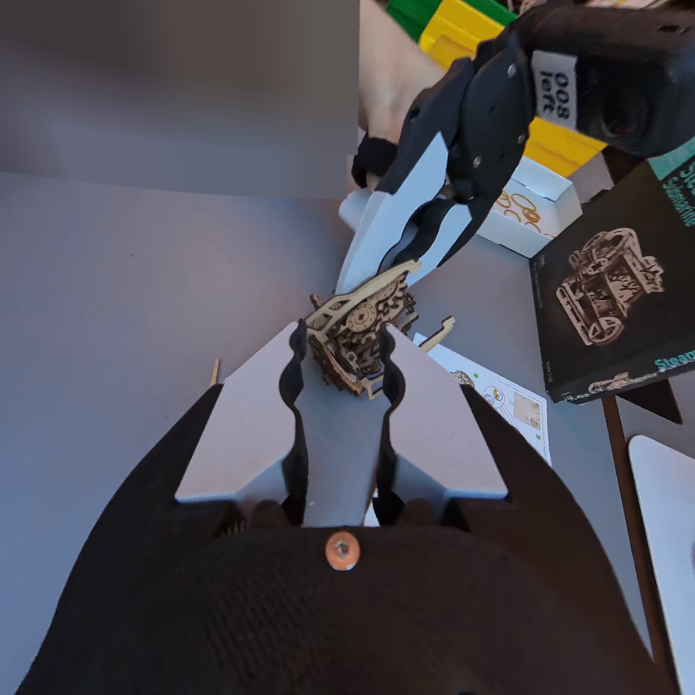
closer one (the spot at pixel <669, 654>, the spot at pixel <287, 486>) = the spot at pixel <287, 486>
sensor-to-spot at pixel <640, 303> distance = 224 millimeters
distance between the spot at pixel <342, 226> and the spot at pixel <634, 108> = 215 millimeters
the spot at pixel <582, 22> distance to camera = 133 millimeters
